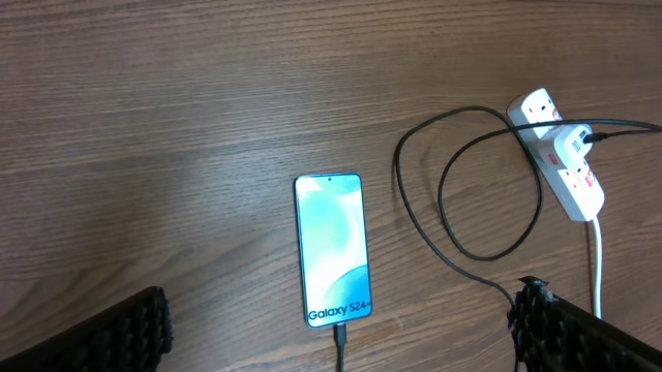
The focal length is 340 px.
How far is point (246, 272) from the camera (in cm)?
33.3
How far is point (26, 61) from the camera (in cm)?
28.0
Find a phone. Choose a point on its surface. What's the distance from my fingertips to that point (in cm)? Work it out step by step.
Where the fingertips would meet: pixel (328, 305), depth ≈ 9.5 cm
Phone: pixel (327, 192), depth ≈ 35.9 cm
Forward = object depth − fingertip depth = 35.9 − 9.5 = 26.4 cm
Right of the fingertips ≈ -0.4 cm
Down from the fingertips ≈ -2.7 cm
Straight-line distance = √(forward² + right² + down²) = √(26.4² + (-0.4)² + (-2.7)²) = 26.5 cm
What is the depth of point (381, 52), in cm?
40.3
